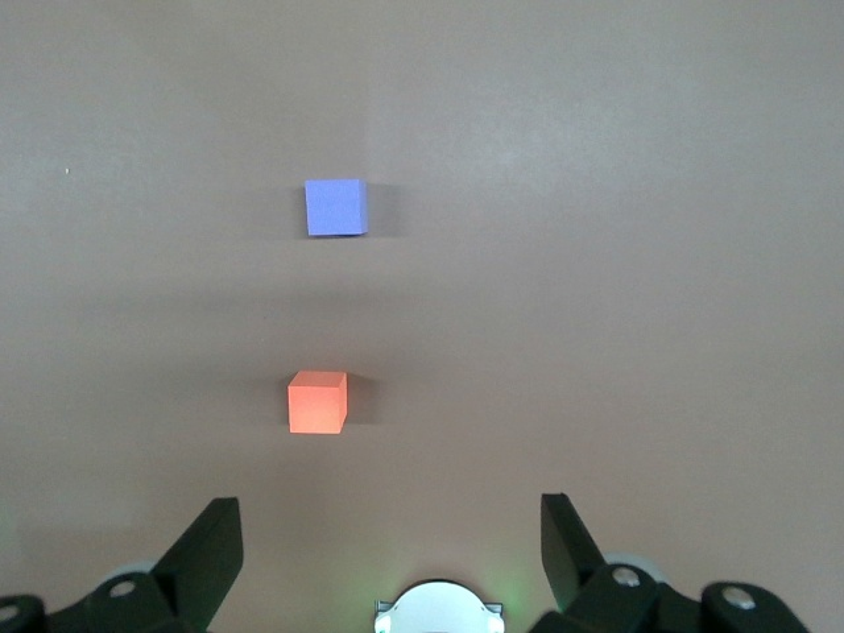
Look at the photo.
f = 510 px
Rejecting the object shown higher in the frame, which of the blue block at (335, 203) or the orange block at (318, 396) would be chosen?
The orange block.

Reading the picture upward from its lower edge, which comes last, the blue block at (335, 203) or the orange block at (318, 396)?
The blue block.

